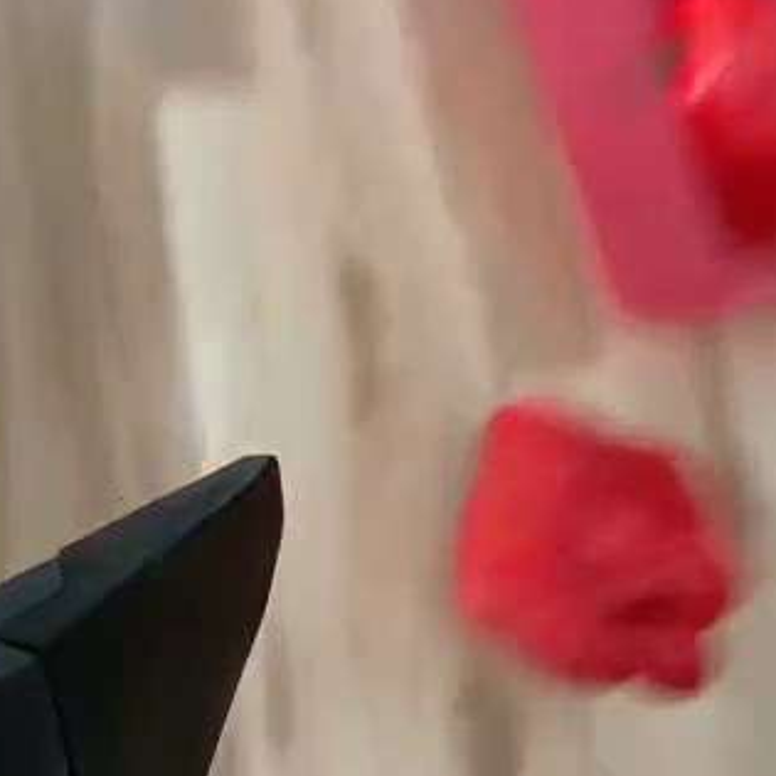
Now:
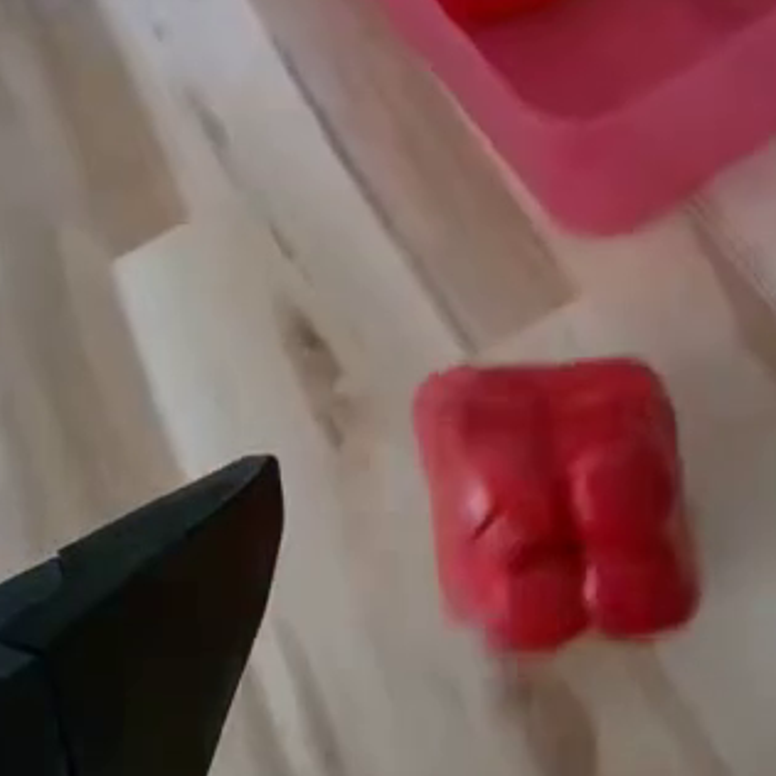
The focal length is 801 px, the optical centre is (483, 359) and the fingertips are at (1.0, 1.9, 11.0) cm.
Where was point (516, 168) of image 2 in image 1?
[600, 231]
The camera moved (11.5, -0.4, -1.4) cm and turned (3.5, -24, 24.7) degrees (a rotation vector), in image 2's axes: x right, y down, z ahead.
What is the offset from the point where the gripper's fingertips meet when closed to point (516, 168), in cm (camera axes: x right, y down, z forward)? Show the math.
Match in image 1: (600, 231)
Lens distortion: small
Without the rotation = (600, 231) rotated by (-3.5, 24, -24.7) degrees = (905, 144)
Shift in x = 905 − 516 = 389 px
Pixels from centre = 905 − 483 = 422 px
Depth = (focal length × move right − pixels from centre × move ahead) ÷ shift = (801 × 11.5 − 422 × (-1.4)) ÷ 389 = (9211.5 − (-590.8)) ÷ 389 = 9802.3 ÷ 389 = 25.2 cm
Right of the camera = (x − centre x) × depth ÷ focal length = (516 − 483) × 25.2 ÷ 801 = 1.0 cm
Down from the camera = (y − centre y) × depth ÷ focal length = (168 − 359) × 25.2 ÷ 801 = -6.0 cm
From the fingertips = (right, down, depth) − fingertips = (1.0, -6.0, 25.2) − (1.0, 1.9, 11.0) = (0.0, -7.9, 14.2) cm
If I closed now, would that point be between the fingertips? no
